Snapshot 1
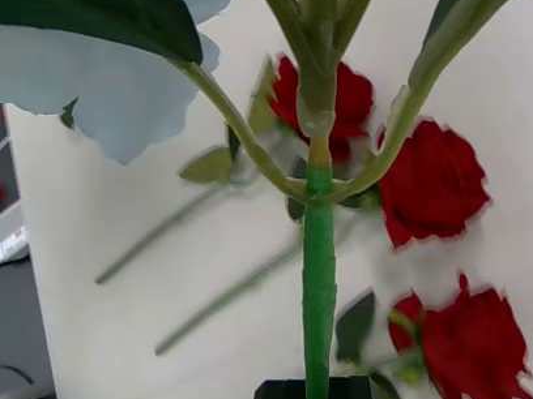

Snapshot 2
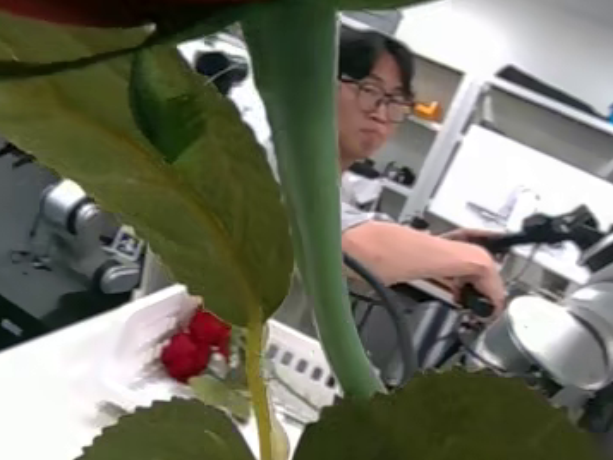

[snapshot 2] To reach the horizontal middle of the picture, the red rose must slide right.
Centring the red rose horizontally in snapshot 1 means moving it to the left.
